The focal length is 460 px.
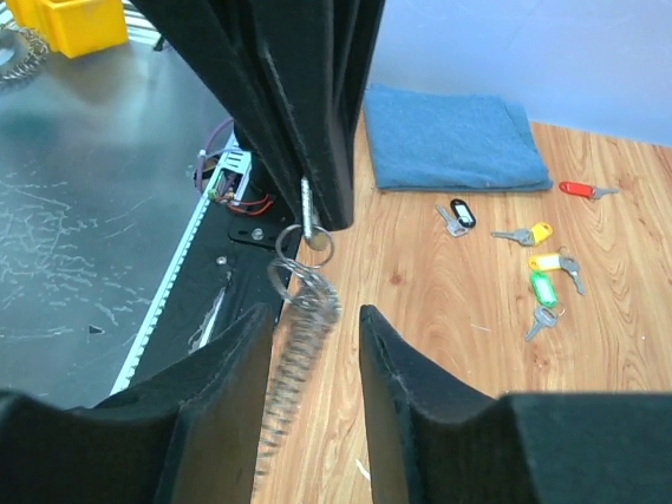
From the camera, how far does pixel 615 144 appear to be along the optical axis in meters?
0.709

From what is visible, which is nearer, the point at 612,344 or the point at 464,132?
the point at 612,344

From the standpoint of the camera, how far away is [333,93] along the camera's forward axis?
0.122 m

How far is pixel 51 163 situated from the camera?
22.36 inches

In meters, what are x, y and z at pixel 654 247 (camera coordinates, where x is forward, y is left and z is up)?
(0.589, -0.412, 0.006)

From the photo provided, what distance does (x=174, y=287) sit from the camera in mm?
481

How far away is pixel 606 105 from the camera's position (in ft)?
2.434

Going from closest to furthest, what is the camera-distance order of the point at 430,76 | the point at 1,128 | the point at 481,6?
the point at 1,128 → the point at 481,6 → the point at 430,76

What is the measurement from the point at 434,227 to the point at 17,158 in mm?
527

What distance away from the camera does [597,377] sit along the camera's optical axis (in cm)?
47.2

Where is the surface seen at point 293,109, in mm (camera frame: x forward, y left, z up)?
(110, 10, 34)

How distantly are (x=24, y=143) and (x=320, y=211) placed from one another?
2.000 feet

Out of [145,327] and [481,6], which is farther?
[481,6]

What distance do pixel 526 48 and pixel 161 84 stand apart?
55.3 cm

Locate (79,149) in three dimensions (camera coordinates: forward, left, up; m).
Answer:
(0.587, 0.330, 0.132)

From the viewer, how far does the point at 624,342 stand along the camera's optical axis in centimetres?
49.9

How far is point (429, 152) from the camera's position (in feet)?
2.067

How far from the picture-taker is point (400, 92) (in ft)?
2.311

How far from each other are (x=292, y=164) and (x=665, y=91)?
0.812 m

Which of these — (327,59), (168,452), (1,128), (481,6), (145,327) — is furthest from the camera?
(481,6)

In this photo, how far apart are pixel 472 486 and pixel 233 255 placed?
1.600 ft

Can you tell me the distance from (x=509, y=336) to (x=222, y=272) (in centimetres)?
31.6
